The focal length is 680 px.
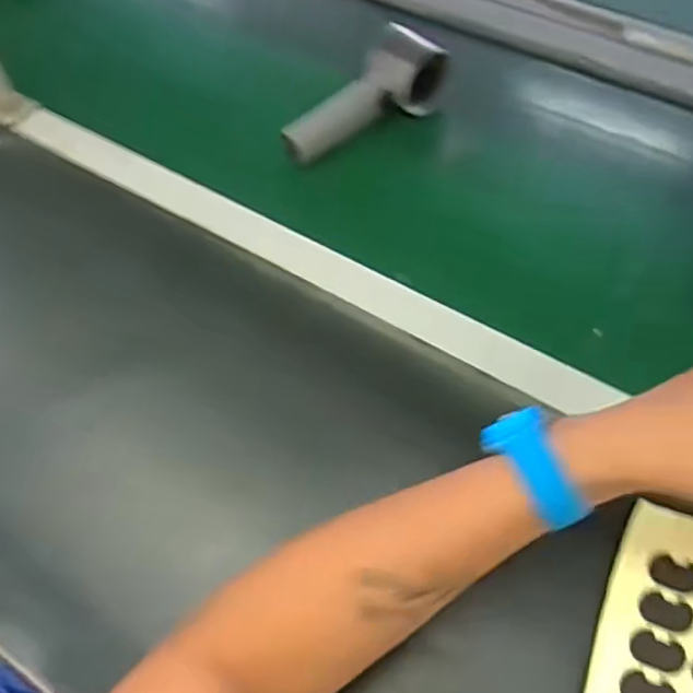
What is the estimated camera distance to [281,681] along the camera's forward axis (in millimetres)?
289

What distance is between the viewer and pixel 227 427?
571mm

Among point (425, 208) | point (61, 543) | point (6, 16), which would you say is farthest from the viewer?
point (6, 16)

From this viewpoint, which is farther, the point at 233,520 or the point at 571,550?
the point at 233,520

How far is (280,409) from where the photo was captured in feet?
1.887

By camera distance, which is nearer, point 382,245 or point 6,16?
point 382,245

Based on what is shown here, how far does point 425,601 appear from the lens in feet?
0.996

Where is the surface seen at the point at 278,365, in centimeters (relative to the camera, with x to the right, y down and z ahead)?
(-5.8, 1.6, 57.0)

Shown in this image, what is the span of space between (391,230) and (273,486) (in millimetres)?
269

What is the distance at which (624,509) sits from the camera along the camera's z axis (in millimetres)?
394

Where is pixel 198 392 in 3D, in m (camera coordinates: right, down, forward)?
(-0.124, 0.039, 0.564)

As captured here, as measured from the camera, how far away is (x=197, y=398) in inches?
22.21

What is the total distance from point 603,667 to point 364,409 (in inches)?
10.47

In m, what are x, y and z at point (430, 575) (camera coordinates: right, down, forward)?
(0.036, 0.099, 0.293)

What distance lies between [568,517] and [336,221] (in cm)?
45.8

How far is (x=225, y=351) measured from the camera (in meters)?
0.564

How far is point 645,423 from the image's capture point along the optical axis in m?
0.293

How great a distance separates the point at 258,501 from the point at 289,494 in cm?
2.6

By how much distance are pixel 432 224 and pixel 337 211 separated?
0.345 ft

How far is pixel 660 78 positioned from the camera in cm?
62.5

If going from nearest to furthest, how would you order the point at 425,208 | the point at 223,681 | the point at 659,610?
1. the point at 223,681
2. the point at 659,610
3. the point at 425,208

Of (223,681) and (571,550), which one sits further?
(571,550)

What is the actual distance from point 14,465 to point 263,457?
19.3cm
